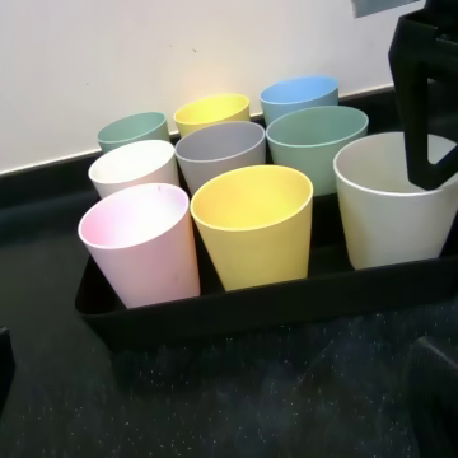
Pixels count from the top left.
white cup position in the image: (398, 201)
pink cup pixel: (141, 242)
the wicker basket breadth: Wicker basket not found.
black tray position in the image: (272, 305)
